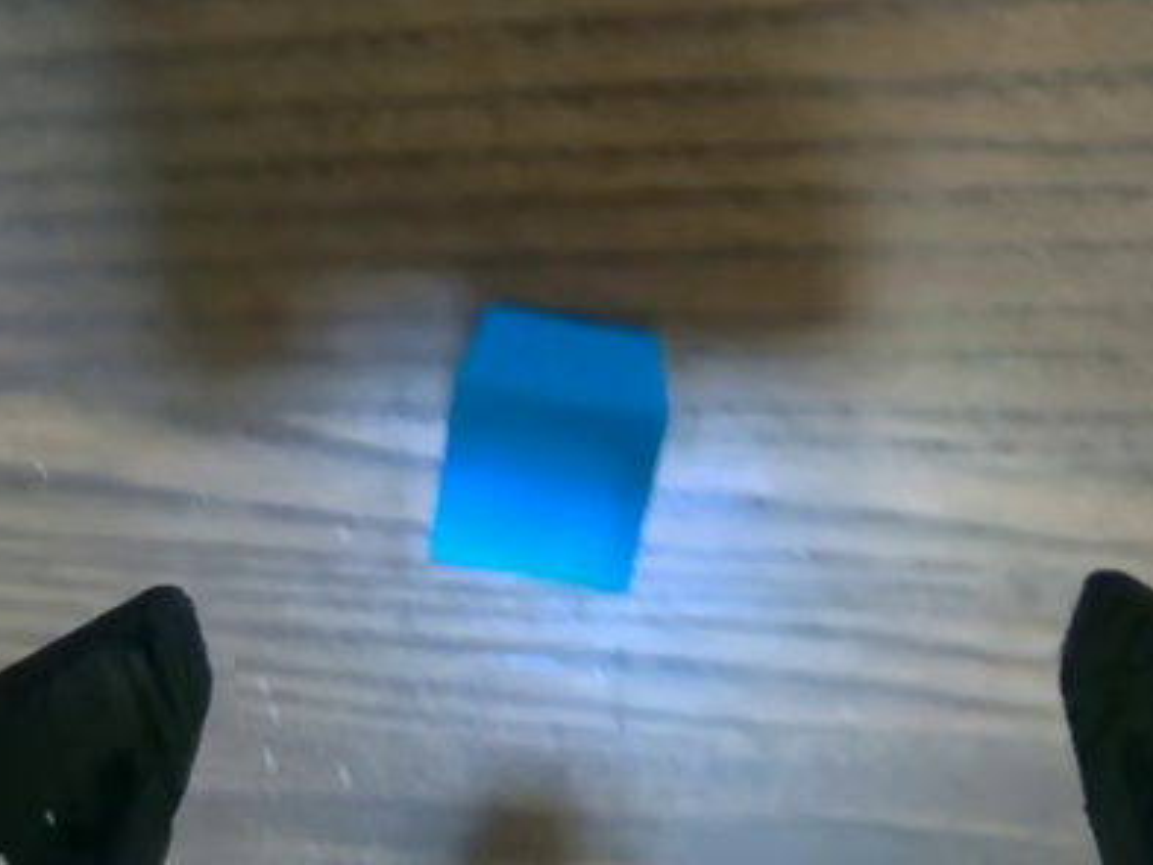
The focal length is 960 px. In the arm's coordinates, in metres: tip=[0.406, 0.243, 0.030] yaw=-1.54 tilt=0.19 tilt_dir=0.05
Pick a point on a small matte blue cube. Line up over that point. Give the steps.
Small matte blue cube: pixel (561, 391)
Going straight down, the gripper lands at: (611, 539)
Offset right in the picture: about -0.006 m
Offset up in the picture: about 0.020 m
Picture right, in the arm's axes = (cos(yaw), sin(yaw)) = (cos(-1.54), sin(-1.54)) = (0.031, -1.000)
Picture up, in the arm's axes = (-sin(yaw), cos(yaw)) = (1.000, 0.031)
Move = offset right * picture right + offset up * picture up = -0.006 * (0.031, -1.000) + 0.020 * (1.000, 0.031) = (0.020, 0.007) m
New position = tip + move = (0.406, 0.243) + (0.020, 0.007) = (0.426, 0.250) m
Distance to move = sqrt(0.020^2 + 0.007^2) = 0.021 m
Already lined up (within 0.02 m)? 0.021 >= 0.02, so no
